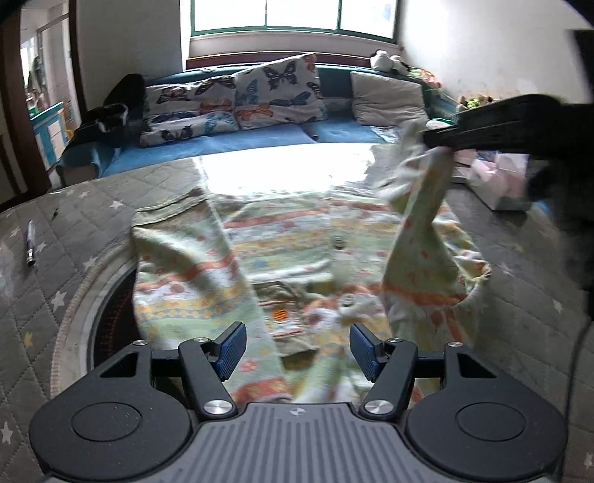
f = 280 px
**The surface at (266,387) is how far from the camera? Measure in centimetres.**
It's about 15.6 cm away.

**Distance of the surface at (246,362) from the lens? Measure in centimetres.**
Around 17.3 cm.

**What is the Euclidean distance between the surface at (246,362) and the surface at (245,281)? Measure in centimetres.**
About 7.4 cm, straight-line.

